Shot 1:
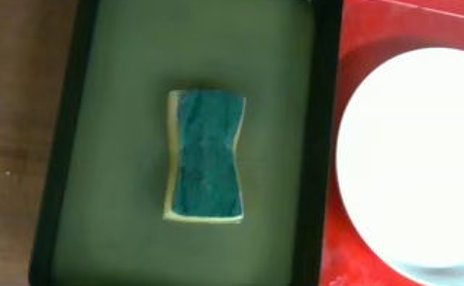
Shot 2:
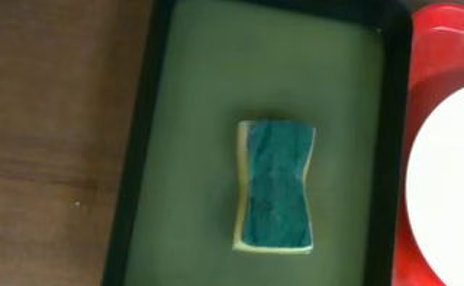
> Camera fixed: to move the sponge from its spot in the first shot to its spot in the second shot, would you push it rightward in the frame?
yes
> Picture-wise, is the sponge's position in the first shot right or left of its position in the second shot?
left
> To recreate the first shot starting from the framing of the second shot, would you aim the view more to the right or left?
right
